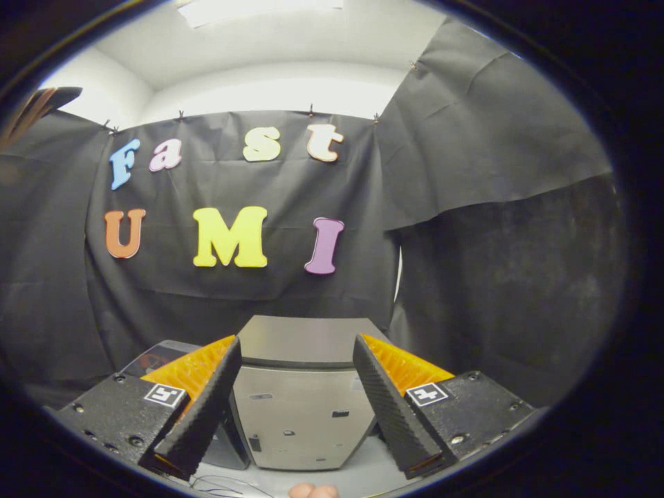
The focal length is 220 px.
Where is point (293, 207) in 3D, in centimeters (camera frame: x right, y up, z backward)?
(-17.5, 22.5, -101.3)

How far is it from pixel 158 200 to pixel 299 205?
0.77m

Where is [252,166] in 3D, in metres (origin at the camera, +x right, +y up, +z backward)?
(-0.378, 0.474, -0.982)

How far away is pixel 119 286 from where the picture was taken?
80.2 cm

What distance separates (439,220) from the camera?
2.263 ft

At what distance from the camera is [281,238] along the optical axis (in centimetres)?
100.5

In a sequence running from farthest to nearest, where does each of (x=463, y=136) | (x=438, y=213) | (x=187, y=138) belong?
(x=187, y=138)
(x=438, y=213)
(x=463, y=136)

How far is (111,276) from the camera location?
78.6 cm

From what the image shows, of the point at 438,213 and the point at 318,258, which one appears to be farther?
the point at 318,258

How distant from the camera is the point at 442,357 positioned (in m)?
0.62

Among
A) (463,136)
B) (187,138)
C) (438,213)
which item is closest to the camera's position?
(463,136)

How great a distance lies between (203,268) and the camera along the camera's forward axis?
0.93 meters

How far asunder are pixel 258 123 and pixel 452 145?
100.3 centimetres

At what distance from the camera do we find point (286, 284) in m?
1.01

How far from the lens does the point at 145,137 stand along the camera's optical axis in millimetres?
839

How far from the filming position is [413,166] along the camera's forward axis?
0.70 meters

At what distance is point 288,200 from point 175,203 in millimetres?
587

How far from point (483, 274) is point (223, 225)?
1.05 m

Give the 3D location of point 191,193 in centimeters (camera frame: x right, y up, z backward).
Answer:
(-68.4, 32.5, -91.0)

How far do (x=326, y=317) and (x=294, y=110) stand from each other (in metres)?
1.29

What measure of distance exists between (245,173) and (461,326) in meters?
1.15

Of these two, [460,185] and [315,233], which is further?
[315,233]

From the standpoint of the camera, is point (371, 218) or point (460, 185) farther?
point (371, 218)
